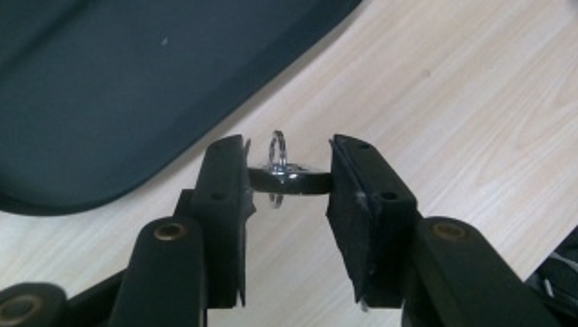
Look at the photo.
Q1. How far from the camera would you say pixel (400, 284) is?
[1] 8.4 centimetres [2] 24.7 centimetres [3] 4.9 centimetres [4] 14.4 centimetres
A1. [1] 8.4 centimetres

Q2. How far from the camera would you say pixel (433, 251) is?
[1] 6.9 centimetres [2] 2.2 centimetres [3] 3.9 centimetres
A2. [1] 6.9 centimetres

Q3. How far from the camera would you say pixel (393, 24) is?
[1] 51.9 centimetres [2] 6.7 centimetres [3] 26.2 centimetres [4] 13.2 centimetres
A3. [3] 26.2 centimetres

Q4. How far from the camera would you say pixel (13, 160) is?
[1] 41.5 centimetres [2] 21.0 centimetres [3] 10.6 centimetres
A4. [2] 21.0 centimetres

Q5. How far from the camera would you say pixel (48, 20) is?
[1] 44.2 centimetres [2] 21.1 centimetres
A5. [2] 21.1 centimetres

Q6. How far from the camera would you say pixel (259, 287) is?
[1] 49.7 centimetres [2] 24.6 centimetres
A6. [2] 24.6 centimetres

